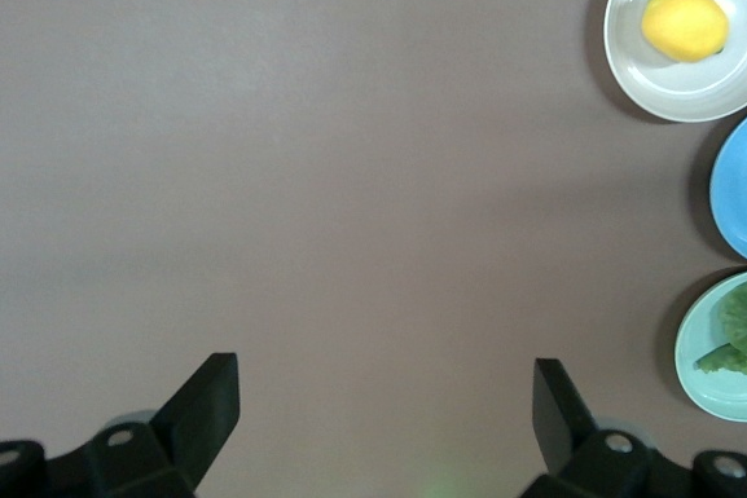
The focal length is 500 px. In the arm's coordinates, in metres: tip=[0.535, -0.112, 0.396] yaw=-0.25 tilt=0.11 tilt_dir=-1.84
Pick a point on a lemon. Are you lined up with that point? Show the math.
Lemon: pixel (682, 20)
Where the gripper would land: (409, 179)
Error right in the picture ≈ 0.257 m
Error up in the picture ≈ 0.154 m
Picture right, in the arm's axes = (cos(yaw), sin(yaw)) = (cos(-0.25), sin(-0.25)) = (0.969, -0.247)
Picture up, in the arm's axes = (-sin(yaw), cos(yaw)) = (0.247, 0.969)
Move = error right · picture right + error up · picture up = 0.257 · (0.969, -0.247) + 0.154 · (0.247, 0.969) = (0.287, 0.086) m
New position = tip + move = (0.535, -0.112) + (0.287, 0.086) = (0.822, -0.026) m
Distance to move = √(0.287² + 0.086²) = 0.300 m
Lined up (within 0.02 m)? 0.300 ≥ 0.02, so no
